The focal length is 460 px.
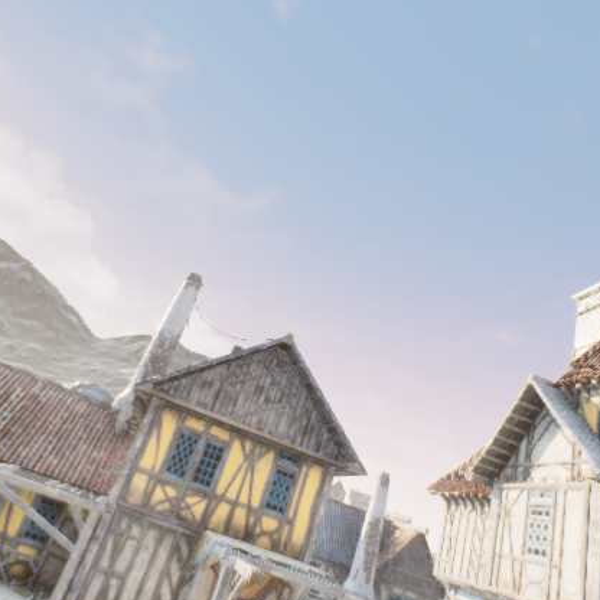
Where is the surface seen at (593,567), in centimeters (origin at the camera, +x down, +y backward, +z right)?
(604, -1027, 655)

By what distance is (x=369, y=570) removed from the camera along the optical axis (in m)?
23.0

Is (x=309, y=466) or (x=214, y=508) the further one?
(x=309, y=466)

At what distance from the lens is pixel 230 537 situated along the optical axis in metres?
12.0

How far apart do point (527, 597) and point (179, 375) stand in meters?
10.7

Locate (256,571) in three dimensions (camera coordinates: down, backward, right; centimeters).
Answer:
(479, -784, -78)

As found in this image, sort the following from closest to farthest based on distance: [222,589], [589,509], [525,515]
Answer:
1. [222,589]
2. [589,509]
3. [525,515]

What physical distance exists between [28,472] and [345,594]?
10.1 metres

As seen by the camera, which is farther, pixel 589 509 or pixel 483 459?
pixel 483 459

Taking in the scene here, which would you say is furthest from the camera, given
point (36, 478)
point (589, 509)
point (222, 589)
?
point (36, 478)

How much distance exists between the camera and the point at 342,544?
967 inches

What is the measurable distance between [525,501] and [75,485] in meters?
13.3

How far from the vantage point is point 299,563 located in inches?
456

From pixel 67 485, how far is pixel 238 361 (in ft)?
20.4

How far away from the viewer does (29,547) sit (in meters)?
13.2

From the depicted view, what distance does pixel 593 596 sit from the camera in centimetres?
998

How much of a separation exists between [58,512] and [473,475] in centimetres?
1310

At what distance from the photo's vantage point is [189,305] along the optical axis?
1940 cm

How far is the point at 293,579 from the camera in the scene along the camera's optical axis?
9.70m

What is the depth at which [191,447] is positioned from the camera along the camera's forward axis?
1284 centimetres

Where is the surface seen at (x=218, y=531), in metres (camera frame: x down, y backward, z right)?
(6.42, -12.34, -2.26)

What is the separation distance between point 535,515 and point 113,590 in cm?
1121

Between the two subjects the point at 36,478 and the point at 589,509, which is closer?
the point at 589,509
